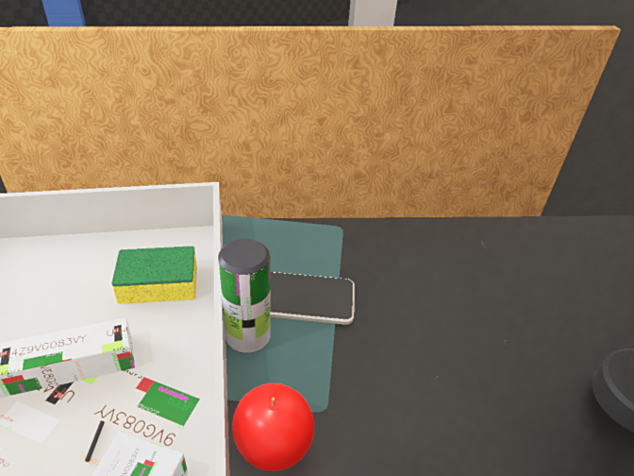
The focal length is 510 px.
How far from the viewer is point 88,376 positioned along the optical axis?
53.1 cm

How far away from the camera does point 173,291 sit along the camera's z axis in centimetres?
61.4

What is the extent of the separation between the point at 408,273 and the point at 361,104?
0.41 meters

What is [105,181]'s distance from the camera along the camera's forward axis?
40.45 inches

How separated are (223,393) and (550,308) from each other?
43.5cm

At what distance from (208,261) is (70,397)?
0.804 ft

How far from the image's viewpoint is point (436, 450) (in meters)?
0.51

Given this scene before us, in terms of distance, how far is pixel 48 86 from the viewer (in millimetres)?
887

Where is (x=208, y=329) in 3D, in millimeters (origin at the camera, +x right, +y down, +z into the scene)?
(-129, 109, 597)

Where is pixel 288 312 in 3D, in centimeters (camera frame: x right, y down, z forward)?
(-3.6, 9.1, 61.9)

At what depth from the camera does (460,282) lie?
2.259 feet

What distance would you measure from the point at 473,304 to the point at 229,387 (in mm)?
323

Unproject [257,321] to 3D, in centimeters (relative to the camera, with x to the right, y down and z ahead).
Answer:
(-6.5, 9.0, 54.3)

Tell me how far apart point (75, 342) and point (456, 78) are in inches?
30.61

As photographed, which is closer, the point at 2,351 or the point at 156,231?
the point at 2,351

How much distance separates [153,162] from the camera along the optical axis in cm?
100.8

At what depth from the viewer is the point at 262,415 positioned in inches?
17.57

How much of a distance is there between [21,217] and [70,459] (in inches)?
14.45

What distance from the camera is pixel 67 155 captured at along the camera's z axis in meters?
0.98
